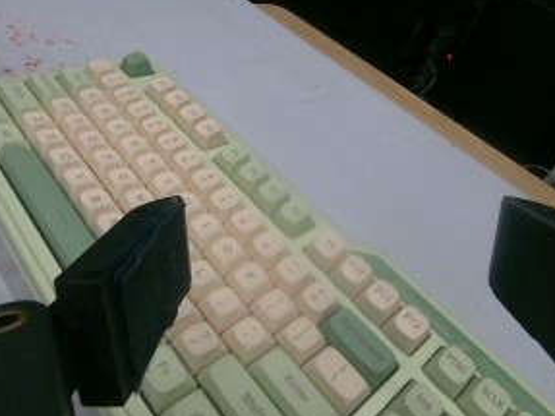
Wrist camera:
1. From the camera's point of view, which is nearer: the spot at (420, 244) or the spot at (349, 76)?
The spot at (420, 244).
2. From the camera's point of view, is the spot at (45, 16) more than 90 cm away?
No.
3. i need the depth for the spot at (449, 16)
174.6 cm.
4. what is distance of the spot at (134, 26) to the camera
44.2 cm.
